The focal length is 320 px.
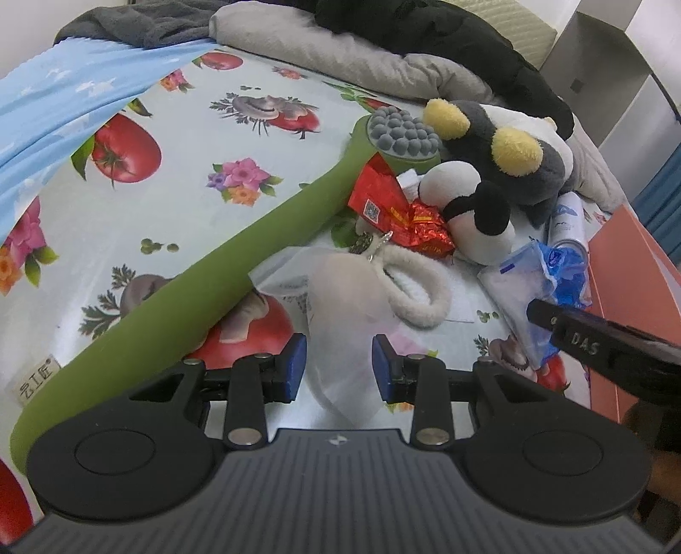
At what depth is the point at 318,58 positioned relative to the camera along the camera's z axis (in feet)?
1.422

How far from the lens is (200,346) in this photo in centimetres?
15.3

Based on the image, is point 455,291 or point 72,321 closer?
point 72,321

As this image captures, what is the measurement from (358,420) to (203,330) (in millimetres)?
94

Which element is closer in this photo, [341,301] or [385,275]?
[341,301]

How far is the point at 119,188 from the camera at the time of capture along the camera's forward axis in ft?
0.596

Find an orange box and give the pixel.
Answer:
[626, 298]

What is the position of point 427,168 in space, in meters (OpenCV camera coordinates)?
(0.088, -0.099, 0.298)

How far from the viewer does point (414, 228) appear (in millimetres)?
244

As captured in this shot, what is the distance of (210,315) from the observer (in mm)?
151

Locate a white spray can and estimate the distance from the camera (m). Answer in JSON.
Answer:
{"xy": [566, 222], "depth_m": 0.332}

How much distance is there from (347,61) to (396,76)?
0.276ft

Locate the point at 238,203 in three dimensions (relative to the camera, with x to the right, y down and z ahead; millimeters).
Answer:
(-75, -49, 226)

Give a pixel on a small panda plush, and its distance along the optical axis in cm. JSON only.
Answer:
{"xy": [473, 209], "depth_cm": 23.5}

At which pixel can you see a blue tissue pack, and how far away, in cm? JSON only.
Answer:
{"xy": [536, 289], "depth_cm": 22.7}

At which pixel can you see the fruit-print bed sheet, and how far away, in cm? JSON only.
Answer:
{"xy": [178, 179], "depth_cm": 21.6}

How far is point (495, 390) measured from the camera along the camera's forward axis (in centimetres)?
7.3

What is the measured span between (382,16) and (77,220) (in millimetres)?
577

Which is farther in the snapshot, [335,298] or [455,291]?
[455,291]

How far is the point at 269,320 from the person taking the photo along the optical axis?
0.177 metres

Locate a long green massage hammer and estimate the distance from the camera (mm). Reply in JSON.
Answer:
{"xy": [178, 306], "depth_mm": 138}

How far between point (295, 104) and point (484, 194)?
24.8cm

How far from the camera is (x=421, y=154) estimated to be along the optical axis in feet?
0.961
